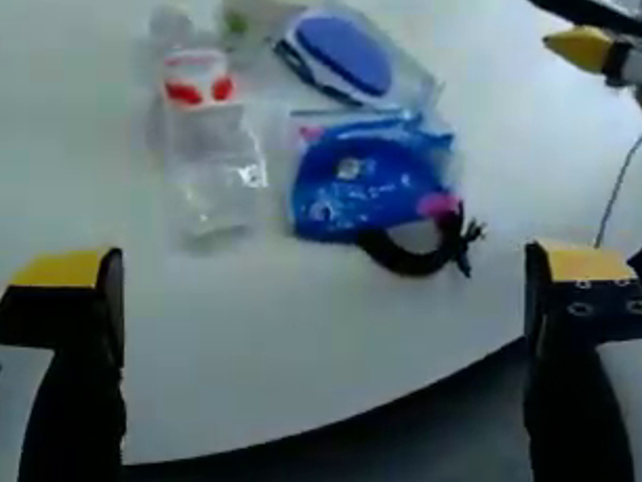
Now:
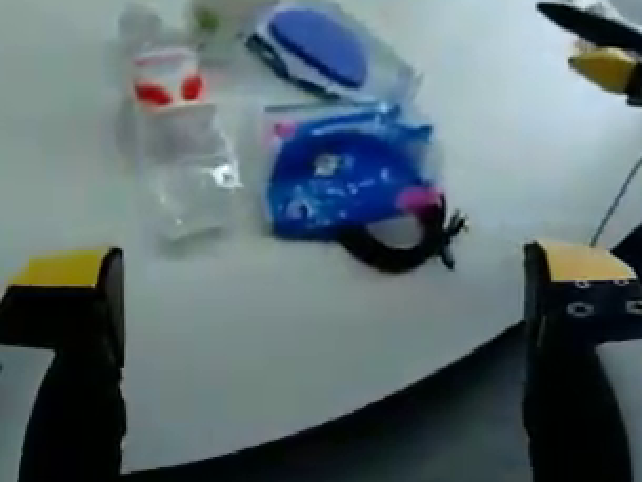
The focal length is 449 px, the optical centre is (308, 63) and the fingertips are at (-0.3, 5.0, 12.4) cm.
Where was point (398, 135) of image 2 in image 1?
[421, 142]
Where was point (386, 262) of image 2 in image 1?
[405, 266]
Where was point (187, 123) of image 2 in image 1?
[216, 123]
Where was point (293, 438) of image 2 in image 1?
[308, 435]
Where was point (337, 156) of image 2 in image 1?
[360, 161]
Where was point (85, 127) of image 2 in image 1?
[112, 125]
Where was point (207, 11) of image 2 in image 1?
[237, 15]
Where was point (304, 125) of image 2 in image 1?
[329, 129]
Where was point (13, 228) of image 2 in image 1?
[36, 221]
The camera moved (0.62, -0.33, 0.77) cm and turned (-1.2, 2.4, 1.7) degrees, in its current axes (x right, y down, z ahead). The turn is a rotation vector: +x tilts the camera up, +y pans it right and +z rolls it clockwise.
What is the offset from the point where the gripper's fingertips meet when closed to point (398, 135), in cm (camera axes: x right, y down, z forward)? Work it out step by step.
Match in image 1: (421, 142)
Lens distortion: small
Corrected for the turn = (421, 142) rotated by (1.2, -2.4, -1.7) degrees = (403, 129)
Disparity in y = 129 − 135 = -6 px, too small to triangulate
Depth by eye ≈ 33.4 cm
Right of the camera ≈ 6.9 cm
Down from the camera ≈ 5.5 cm
Offset = (right, down, depth) − fingertips = (6.9, 5.5, 33.4) − (-0.3, 5.0, 12.4) = (7.2, 0.5, 21.0) cm
If I closed now, would that point be between the fingertips? no
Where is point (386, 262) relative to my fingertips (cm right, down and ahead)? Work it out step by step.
Match in image 1: (405, 266)
Lens distortion: too large to triangulate
Depth by eye ≈ 30.3 cm
Right of the camera ≈ 5.7 cm
Down from the camera ≈ 14.5 cm
Offset = (right, down, depth) − fingertips = (5.7, 14.5, 30.3) − (-0.3, 5.0, 12.4) = (6.0, 9.5, 17.9) cm
If I closed now, would that point be between the fingertips? no
